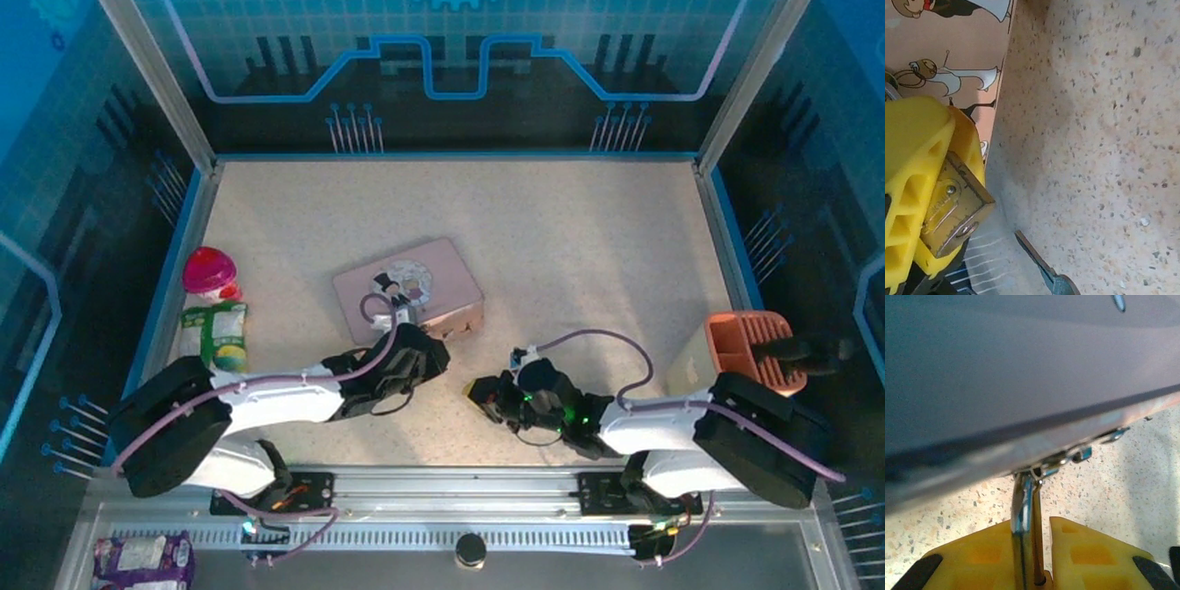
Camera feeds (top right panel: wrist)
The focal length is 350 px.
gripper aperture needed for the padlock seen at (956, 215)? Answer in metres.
0.019 metres.
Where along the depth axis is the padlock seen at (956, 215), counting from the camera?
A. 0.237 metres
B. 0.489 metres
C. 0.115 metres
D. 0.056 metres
C
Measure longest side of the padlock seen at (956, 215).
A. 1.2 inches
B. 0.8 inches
A
